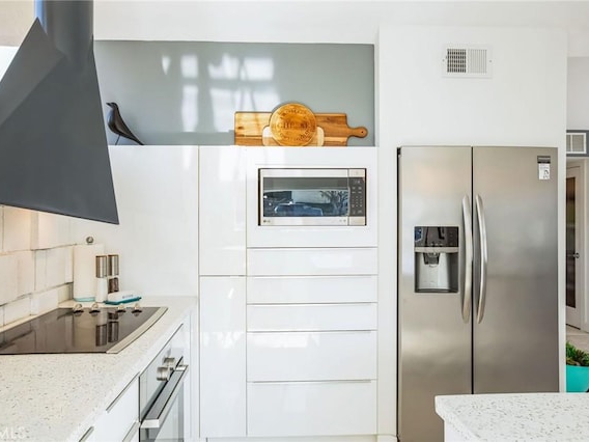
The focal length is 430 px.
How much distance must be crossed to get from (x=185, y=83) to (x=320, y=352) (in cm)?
189

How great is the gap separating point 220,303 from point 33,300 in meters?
0.92

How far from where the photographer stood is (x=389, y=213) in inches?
99.1

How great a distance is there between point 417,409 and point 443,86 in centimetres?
188

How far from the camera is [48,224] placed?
2009 mm

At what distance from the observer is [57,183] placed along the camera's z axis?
1333mm

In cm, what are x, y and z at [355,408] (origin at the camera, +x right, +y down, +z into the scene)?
(35, 107, 247)

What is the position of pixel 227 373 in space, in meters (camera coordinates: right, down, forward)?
(-0.38, 0.86, 2.42)

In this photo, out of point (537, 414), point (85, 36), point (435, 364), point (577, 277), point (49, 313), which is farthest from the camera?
point (577, 277)

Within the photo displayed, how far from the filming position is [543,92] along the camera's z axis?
103 inches

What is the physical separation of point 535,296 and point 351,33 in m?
1.90

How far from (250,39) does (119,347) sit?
211 centimetres

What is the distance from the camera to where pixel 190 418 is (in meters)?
2.32

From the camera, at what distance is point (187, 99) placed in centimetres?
281

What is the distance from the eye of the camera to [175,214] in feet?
7.97

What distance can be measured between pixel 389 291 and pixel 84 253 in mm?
1701

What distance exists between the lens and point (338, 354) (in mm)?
2469

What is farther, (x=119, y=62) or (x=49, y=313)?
(x=119, y=62)

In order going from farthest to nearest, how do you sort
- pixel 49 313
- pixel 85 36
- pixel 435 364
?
pixel 435 364 → pixel 49 313 → pixel 85 36

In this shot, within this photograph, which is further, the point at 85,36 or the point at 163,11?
the point at 163,11

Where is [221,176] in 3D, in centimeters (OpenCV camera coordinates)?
(-42, -25, 244)

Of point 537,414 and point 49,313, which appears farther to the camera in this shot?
point 49,313

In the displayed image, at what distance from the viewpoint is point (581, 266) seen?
16.5 feet
